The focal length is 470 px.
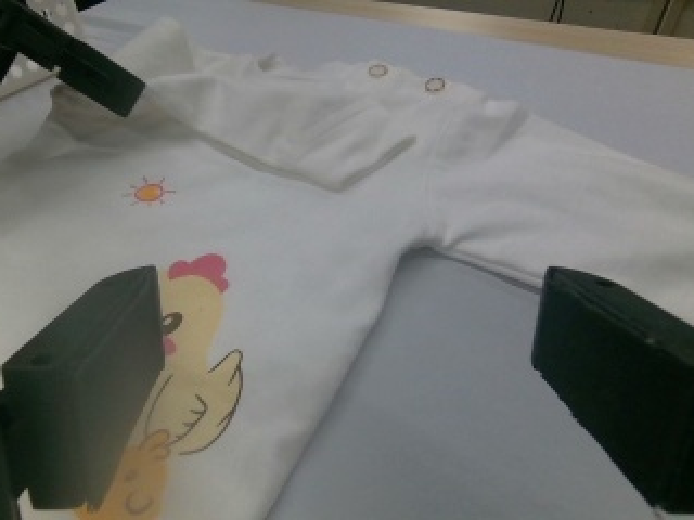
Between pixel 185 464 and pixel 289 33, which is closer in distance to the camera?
pixel 185 464

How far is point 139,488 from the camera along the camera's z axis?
0.475 ft

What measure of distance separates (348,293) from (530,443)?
82mm

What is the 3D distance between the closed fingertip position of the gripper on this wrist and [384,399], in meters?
0.069

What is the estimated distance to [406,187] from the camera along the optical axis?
0.780 feet

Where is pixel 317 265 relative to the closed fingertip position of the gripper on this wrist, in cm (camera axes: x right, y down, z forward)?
(-1.2, -0.4, 9.2)

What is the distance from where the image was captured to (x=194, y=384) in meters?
0.168

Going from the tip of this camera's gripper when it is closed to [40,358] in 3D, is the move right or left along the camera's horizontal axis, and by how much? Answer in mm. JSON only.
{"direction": "left", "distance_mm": 42}

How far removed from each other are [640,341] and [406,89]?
25.0 cm

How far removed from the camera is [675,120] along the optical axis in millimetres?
272

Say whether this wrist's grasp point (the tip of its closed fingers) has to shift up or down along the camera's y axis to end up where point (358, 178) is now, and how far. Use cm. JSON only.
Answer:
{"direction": "up", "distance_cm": 4.8}

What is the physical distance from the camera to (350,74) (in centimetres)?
31.2

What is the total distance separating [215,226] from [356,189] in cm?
7.3

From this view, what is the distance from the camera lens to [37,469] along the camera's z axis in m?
0.062

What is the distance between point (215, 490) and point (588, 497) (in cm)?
11.1

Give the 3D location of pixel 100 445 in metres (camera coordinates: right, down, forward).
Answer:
(-0.037, 0.028, 0.068)

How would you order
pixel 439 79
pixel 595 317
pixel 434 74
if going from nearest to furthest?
pixel 595 317
pixel 439 79
pixel 434 74

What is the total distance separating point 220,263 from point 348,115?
11.1 cm

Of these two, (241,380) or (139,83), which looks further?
(139,83)

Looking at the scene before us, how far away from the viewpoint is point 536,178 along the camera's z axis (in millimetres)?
233

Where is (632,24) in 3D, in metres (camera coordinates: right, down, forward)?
(0.729, -0.606, 1.271)

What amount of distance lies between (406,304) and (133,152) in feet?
0.643

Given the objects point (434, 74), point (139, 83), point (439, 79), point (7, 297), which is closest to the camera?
point (7, 297)

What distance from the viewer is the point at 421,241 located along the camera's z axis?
0.206 metres

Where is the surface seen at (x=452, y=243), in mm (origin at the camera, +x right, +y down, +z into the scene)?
(45, -7, 207)

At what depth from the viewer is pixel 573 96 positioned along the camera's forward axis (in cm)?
29.8
